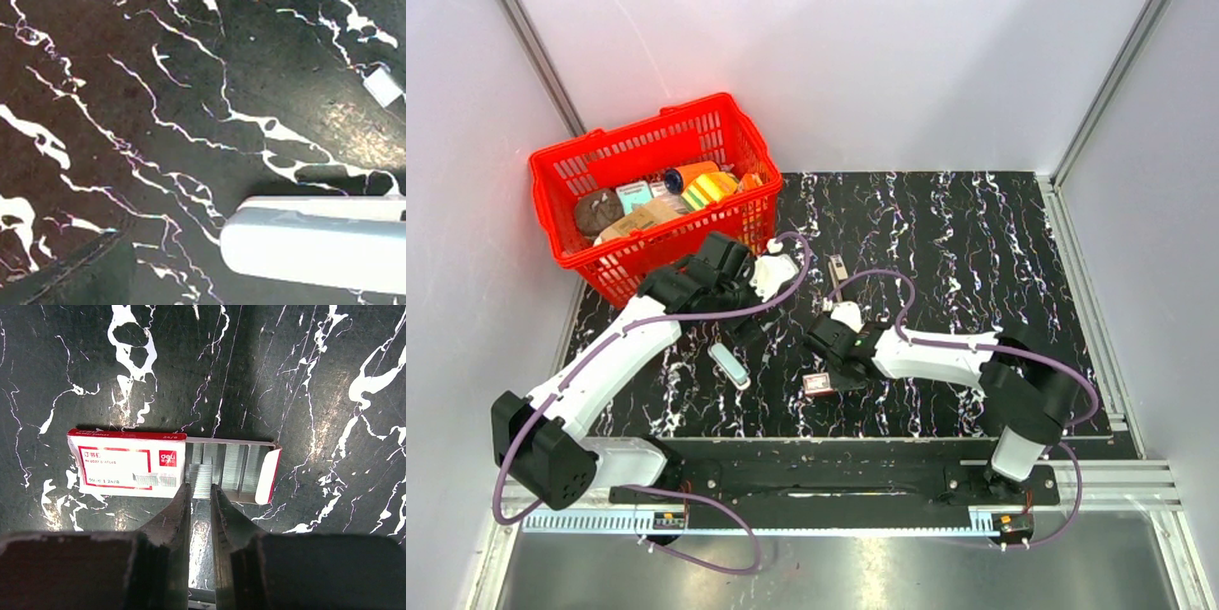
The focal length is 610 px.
Q1. The point at (93, 48) nearer to the lens than the pale blue-white bar located at (333, 245)? Yes or no?
A1. no

Q2. Distance from camera to the tiny white scrap located at (383, 87): does it exceed 400 millimetres? Yes or no?
A2. no

Q3. How far back from the lens is the point at (123, 47) (millimetres)? Reply in plain English.
A3. In camera coordinates, the point at (123, 47) has a depth of 319 millimetres.

Q4. Is the point at (268, 47) nearer to the point the photo was taken from than the point at (58, 243)? Yes or no?
A4. yes

Q5. Distance from camera: which is greater, the point at (346, 62) or the point at (87, 303)? Reply in plain English.
A5. Ranking the point at (346, 62) and the point at (87, 303) by depth, the farther comes out as the point at (346, 62).

